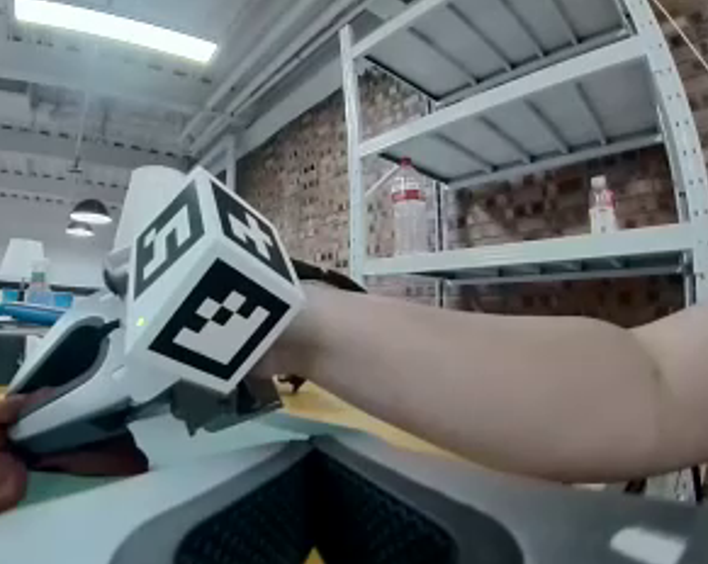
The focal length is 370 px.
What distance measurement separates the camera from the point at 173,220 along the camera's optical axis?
0.157 m

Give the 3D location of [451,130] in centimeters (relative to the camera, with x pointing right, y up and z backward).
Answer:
(33.9, 49.0, -121.5)

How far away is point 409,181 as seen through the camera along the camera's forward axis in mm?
1254

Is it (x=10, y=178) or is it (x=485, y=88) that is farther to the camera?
(x=10, y=178)

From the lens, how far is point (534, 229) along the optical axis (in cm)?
157.1

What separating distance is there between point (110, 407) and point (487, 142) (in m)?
1.430

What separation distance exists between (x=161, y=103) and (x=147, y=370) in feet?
11.586

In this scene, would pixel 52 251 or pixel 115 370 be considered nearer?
pixel 115 370

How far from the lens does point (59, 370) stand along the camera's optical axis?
7.35 inches

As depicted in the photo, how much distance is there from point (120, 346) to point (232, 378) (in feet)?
0.222

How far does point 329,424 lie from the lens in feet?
1.223

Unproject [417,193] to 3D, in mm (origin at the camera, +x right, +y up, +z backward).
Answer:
(212, 285, -1233)

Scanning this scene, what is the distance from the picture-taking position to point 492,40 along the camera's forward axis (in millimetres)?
1307

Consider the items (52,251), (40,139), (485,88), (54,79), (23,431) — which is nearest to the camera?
(23,431)

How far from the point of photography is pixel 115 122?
129.68 inches

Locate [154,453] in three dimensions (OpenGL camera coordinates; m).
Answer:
(-0.153, -0.146, -0.255)

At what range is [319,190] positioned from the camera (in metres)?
2.730

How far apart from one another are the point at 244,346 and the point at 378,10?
8.144ft

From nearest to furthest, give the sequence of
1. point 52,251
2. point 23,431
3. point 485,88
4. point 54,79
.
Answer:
point 23,431 < point 485,88 < point 54,79 < point 52,251

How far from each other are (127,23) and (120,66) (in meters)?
1.288

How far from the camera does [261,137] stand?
3.350m

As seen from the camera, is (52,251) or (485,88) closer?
(485,88)

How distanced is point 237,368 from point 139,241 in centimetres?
8.4
